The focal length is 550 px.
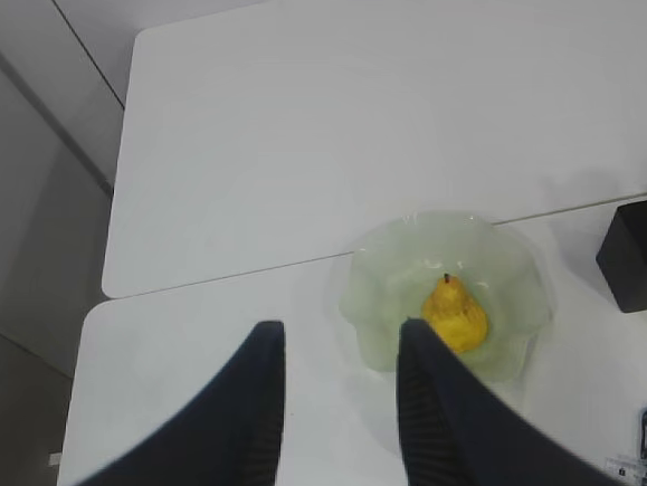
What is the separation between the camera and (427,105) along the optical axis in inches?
32.63

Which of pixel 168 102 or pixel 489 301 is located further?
pixel 168 102

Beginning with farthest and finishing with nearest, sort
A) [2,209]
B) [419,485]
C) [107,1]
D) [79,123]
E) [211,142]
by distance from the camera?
[79,123] > [2,209] > [107,1] > [211,142] > [419,485]

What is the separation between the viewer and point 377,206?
0.746 metres

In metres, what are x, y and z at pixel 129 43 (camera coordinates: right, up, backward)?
(-0.393, 0.405, -1.106)

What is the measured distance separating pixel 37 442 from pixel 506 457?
1.432 meters

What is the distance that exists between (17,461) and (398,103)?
3.564 feet

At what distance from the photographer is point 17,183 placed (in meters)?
1.164

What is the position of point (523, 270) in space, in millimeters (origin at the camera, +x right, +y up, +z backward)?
(219, -30, -605)

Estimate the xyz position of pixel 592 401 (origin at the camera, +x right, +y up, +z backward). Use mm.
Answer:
(271, -159, -563)

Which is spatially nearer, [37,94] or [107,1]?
[107,1]

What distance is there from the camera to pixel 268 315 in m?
0.687

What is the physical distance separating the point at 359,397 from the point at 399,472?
0.085 m

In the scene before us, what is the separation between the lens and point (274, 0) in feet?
3.453

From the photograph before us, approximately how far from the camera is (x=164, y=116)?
929 mm

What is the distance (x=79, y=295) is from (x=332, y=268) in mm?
931

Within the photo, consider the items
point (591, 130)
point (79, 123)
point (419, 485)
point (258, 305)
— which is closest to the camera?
point (419, 485)

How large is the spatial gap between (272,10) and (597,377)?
833 millimetres

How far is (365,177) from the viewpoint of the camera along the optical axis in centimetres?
77.6

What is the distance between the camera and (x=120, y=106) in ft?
4.077

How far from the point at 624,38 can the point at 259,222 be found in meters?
0.620

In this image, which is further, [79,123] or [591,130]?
[79,123]

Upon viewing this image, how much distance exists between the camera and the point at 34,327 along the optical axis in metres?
1.254
